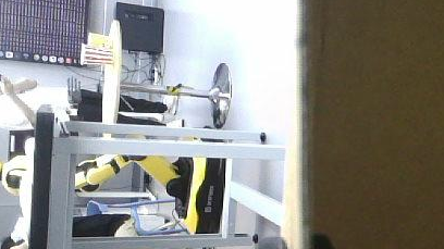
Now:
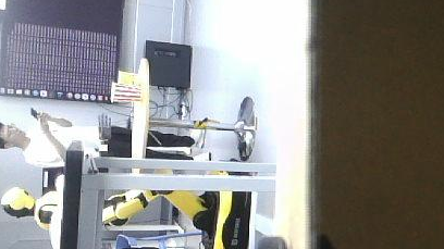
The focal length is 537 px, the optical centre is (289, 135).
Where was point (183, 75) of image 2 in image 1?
[155, 39]
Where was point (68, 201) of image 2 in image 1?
[38, 165]
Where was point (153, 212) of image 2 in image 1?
[125, 179]
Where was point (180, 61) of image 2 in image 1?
[152, 25]
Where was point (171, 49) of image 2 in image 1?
[143, 12]
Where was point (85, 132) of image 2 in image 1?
[54, 95]
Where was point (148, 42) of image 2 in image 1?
[119, 4]
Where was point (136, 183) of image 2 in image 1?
[109, 147]
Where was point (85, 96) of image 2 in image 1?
[53, 58]
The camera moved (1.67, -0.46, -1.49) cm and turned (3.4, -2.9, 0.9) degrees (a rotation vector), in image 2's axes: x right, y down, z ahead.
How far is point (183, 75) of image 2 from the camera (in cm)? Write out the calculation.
In image 1: (155, 39)
Lens distortion: small
Corrected for the turn = (155, 39) rotated by (-3.4, 2.9, -0.9) degrees = (183, 74)
Disparity in y = 74 − 75 = -1 px, too small to triangulate
Depth by eye ≈ 521.5 cm
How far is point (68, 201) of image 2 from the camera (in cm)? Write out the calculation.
In image 1: (38, 165)
Lens distortion: small
Corrected for the turn = (38, 165) rotated by (-3.4, 2.9, -0.9) degrees = (70, 200)
Disparity in x = 70 − 68 = 2 px, too small to triangulate
Depth by eye ≈ 154.6 cm
